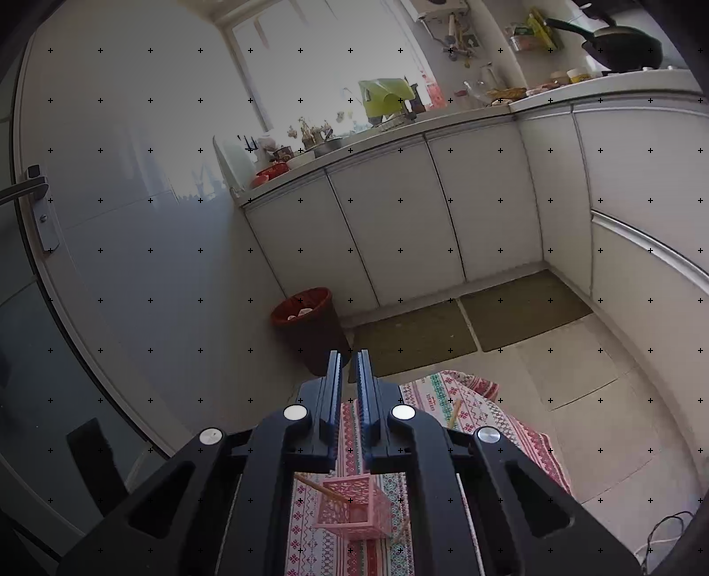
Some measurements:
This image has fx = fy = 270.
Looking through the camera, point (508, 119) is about 77.5 centimeters away.
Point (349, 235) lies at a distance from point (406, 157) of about 38.8 centimeters.
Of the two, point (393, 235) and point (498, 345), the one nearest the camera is point (498, 345).
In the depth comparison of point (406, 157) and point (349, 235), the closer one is point (406, 157).
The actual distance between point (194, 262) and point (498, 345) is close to 105.2 centimeters.
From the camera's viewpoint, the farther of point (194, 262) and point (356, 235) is point (356, 235).
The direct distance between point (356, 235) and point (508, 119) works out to 80.6 centimeters.
